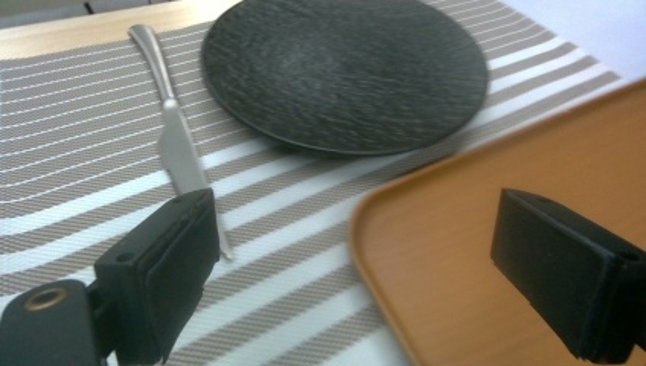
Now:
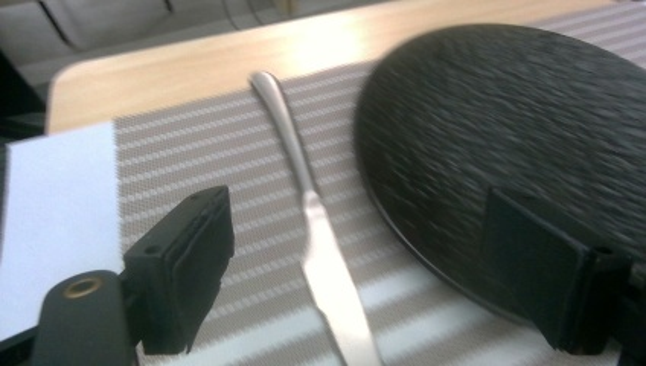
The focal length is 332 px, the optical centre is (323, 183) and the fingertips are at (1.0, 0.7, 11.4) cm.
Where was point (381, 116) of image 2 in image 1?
[227, 42]
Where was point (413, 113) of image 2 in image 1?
[257, 42]
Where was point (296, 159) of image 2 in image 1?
[161, 80]
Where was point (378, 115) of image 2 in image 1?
[225, 41]
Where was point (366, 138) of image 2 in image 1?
[213, 55]
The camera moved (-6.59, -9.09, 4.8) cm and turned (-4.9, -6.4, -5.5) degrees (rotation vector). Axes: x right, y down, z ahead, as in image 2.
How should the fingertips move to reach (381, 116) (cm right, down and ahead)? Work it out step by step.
Same point in image 1: (227, 42)
Lens distortion: small
With the camera's turn undone = (227, 42) rotated by (4.9, 6.4, 5.5) degrees = (278, 4)
Disparity in y = 4 - 116 = -112 px
Pixels from centre = 4 - 183 = -179 px
Depth = (focal length · move down - pixels from centre · move ahead) / disparity = (332 · (-9.09) - (-179) · 4.8) / (-112) = (-3017.88 - (-859.2)) / (-112) = -2158.68 / (-112) = 19.3 cm
Right of the camera = (x - centre x) · depth / focal length = (381 - 323) · 19.3 / 332 = 3.4 cm
Down from the camera = (y - centre y) · depth / focal length = (116 - 183) · 19.3 / 332 = -3.9 cm
From the fingertips = (right, down, depth) - fingertips = (3.4, -3.9, 19.3) - (1.0, 0.7, 11.4) = (2.4, -4.6, 7.9) cm
If I closed now, would that point be between the fingertips? no
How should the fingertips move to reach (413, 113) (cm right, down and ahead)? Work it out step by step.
Same point in image 1: (257, 42)
Lens distortion: small
With the camera's turn undone = (257, 42) rotated by (4.9, 6.4, 5.5) degrees = (308, 5)
Disparity in y = 5 - 113 = -108 px
Pixels from centre = 5 - 183 = -178 px
Depth = (focal length · move down - pixels from centre · move ahead) / disparity = (332 · (-9.09) - (-178) · 4.8) / (-108) = (-3017.88 - (-854.4)) / (-108) = -2163.48 / (-108) = 20.0 cm
Right of the camera = (x - centre x) · depth / focal length = (413 - 323) · 20.0 / 332 = 5.4 cm
Down from the camera = (y - centre y) · depth / focal length = (113 - 183) · 20.0 / 332 = -4.2 cm
From the fingertips = (right, down, depth) - fingertips = (5.4, -4.2, 20.0) - (1.0, 0.7, 11.4) = (4.4, -4.9, 8.6) cm
If I closed now, would that point be between the fingertips? no
